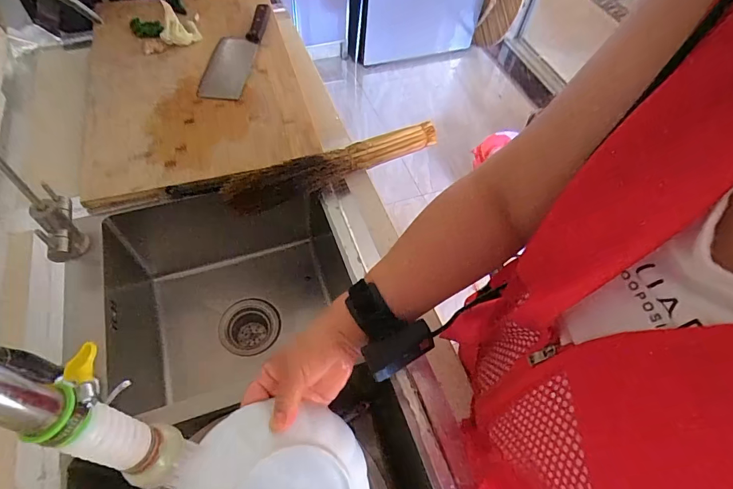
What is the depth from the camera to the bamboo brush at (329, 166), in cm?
65.9
